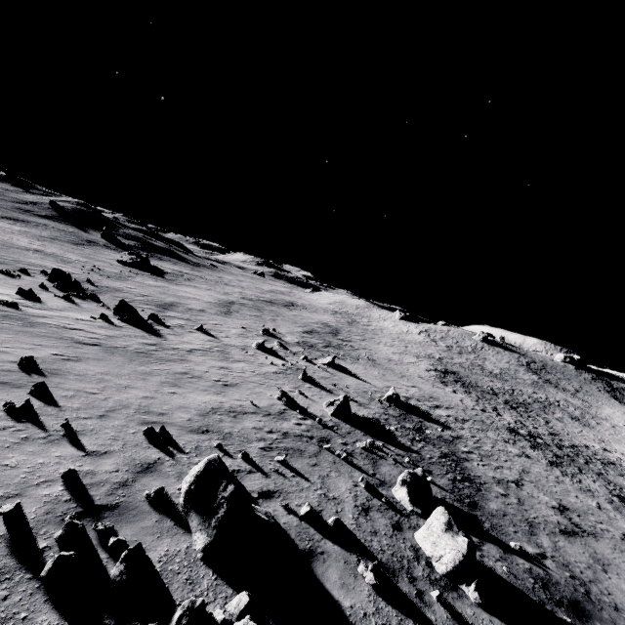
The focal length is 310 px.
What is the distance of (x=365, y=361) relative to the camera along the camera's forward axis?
3712cm

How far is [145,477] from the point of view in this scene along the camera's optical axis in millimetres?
7027

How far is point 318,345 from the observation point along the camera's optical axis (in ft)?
125

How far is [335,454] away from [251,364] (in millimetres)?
10625

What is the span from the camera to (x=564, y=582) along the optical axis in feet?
31.8

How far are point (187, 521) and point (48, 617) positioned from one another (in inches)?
99.6

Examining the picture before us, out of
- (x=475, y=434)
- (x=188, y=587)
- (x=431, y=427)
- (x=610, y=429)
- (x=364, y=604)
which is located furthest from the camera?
(x=610, y=429)

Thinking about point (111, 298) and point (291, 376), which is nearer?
point (291, 376)

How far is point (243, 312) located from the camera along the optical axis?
4475 cm

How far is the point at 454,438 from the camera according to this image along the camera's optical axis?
20.5 meters

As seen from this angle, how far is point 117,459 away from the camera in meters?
7.27

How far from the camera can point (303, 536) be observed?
23.8 feet

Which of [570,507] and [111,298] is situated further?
[111,298]

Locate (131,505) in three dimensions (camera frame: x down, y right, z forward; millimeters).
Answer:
(3756, -3528, 6086)

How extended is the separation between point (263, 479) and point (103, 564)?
4.53 metres

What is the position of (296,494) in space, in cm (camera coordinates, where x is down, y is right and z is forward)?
(514, -45, 881)

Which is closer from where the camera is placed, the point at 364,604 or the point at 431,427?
the point at 364,604

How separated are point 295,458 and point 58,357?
9.74 m

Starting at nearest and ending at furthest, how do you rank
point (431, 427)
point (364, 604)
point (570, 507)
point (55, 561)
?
point (55, 561) < point (364, 604) < point (570, 507) < point (431, 427)

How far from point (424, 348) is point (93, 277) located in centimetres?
5581

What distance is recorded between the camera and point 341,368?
2955cm

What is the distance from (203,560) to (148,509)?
152 cm

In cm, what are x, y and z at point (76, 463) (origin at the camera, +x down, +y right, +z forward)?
(320, -501, 664)
